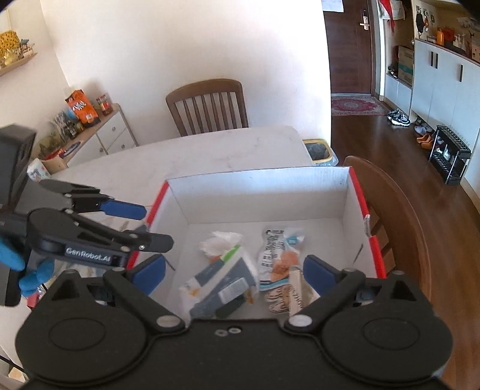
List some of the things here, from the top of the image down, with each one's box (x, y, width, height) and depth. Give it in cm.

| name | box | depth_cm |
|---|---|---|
| white cabinet | [385, 75, 27, 40] | 180.4 |
| brown wooden chair | [166, 79, 82, 57] | 117.9 |
| orange snack bag | [65, 90, 35, 38] | 98.8 |
| glass jar | [96, 94, 17, 22] | 115.6 |
| red rug | [331, 96, 57, 20] | 223.2 |
| white cabinet | [97, 111, 30, 39] | 111.8 |
| white cabinet | [107, 130, 29, 24] | 129.2 |
| white cabinet | [68, 136, 38, 31] | 99.8 |
| trash can | [303, 139, 36, 27] | 125.1 |
| brown wooden chair | [344, 156, 87, 144] | 29.6 |
| white cardboard box | [147, 167, 238, 151] | 32.0 |
| white snack bag | [258, 228, 46, 63] | 30.8 |
| crumpled white plastic bag | [200, 231, 43, 29] | 34.0 |

